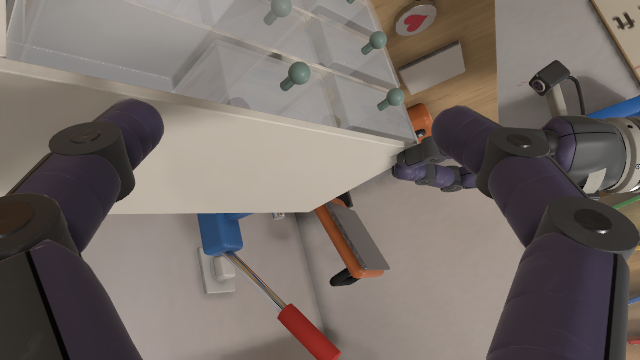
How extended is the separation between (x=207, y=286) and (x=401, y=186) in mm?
567

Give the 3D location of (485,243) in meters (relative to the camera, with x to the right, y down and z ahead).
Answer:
(0.388, 0.149, 0.962)

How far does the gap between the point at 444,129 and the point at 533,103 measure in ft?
3.238

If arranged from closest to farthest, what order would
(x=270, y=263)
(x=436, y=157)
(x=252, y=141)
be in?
(x=252, y=141) → (x=436, y=157) → (x=270, y=263)

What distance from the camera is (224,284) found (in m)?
0.755

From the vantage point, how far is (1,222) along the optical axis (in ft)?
0.259

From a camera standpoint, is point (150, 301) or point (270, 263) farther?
point (270, 263)

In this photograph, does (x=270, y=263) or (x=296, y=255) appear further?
(x=296, y=255)

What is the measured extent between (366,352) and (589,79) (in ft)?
2.734

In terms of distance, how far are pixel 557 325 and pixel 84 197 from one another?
98 mm

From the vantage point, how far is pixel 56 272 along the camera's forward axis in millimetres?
71

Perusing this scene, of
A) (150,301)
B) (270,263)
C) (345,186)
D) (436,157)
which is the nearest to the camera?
(436,157)

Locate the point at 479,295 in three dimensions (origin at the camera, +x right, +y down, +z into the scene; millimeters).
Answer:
(367, 266, 945)

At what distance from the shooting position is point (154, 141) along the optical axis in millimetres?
127

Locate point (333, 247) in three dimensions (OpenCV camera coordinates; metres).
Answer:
(0.037, 0.183, 1.111)

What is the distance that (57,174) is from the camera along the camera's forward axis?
93 mm

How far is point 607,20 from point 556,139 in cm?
88.4

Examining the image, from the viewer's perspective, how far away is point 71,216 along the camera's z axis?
8.9cm

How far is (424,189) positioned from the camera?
1.044 metres

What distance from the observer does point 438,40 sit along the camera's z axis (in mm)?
552

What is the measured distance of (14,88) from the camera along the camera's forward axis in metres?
0.146

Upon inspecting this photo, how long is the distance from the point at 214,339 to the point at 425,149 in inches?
21.76

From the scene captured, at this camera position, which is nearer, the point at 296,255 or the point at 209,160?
the point at 209,160
